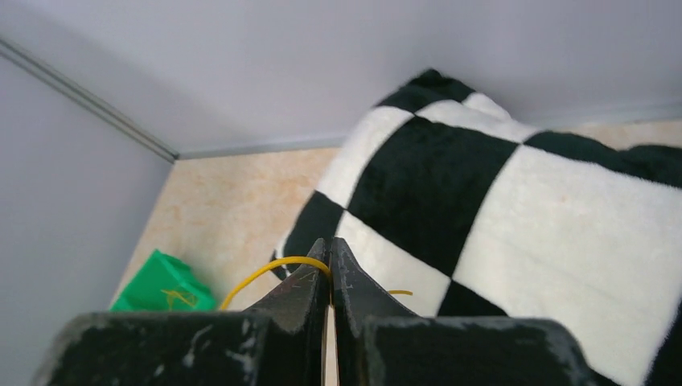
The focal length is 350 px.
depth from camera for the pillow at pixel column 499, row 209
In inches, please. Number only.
12.6

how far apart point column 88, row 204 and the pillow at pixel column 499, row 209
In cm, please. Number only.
91.6

